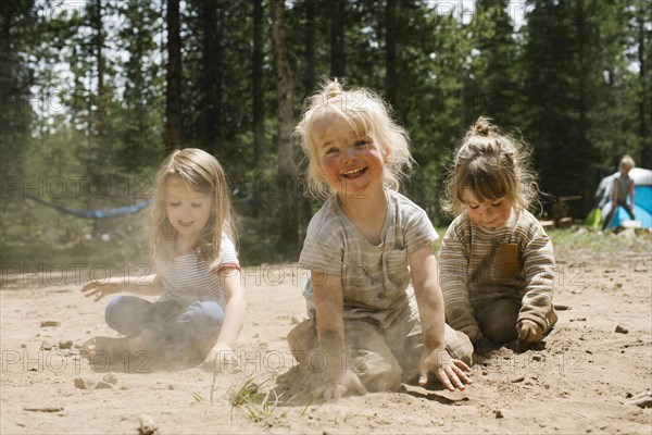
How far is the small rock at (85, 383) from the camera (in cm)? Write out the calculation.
Edges: (73, 381), (94, 385)
True span ≈ 9.1 cm
Span in pixels = √((94 - 73)² + (385 - 381)²) = 21 px
Focal length ≈ 640 px
Depth = focal length × true span / span in pixels = 640 × 9.1 / 21 = 277.3 cm
